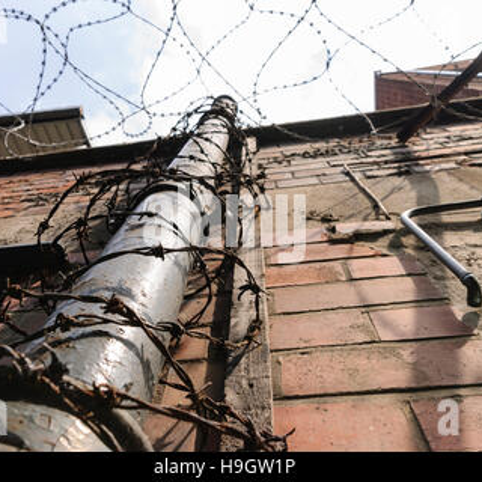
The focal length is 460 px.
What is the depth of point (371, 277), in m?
1.091
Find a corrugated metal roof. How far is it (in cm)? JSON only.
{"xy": [3, 136], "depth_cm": 458.6}
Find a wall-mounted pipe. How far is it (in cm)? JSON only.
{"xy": [104, 341], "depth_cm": 69.0}
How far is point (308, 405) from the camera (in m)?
0.796
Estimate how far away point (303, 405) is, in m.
0.799
